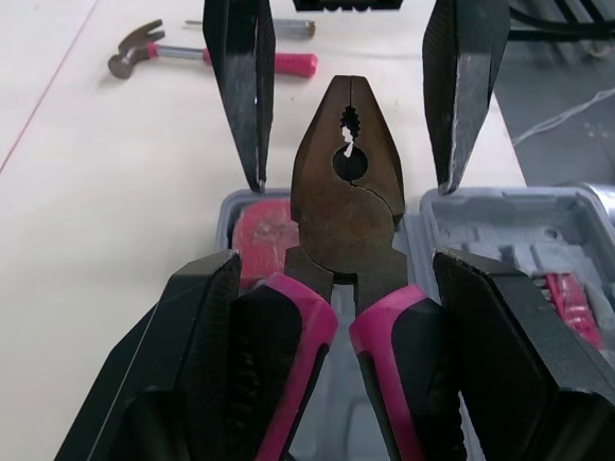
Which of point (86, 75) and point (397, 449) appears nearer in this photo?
point (397, 449)

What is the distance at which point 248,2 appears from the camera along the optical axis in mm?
106

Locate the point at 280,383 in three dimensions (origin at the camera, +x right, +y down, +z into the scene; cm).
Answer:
(-0.5, 2.8, 7.5)

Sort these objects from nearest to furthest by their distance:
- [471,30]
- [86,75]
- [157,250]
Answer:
[471,30] → [157,250] → [86,75]

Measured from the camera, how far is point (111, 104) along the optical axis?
0.354 meters

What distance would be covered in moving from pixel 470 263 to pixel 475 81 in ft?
0.157

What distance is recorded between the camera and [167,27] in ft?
1.377

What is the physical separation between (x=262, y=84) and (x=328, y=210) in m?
0.038

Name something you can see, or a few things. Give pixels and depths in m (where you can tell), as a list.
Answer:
- hammer (209,56)
- pliers (347,188): 0.106 m

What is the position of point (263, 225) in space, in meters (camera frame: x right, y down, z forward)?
(-0.028, -0.003, 0.258)

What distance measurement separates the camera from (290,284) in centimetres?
8.3

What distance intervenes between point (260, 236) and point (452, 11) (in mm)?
174

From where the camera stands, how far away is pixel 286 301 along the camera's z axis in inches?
3.15

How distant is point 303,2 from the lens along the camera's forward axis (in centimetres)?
14.4

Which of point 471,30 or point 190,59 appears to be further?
point 190,59

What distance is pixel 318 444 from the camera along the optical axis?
0.657 ft

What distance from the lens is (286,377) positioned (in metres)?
0.075
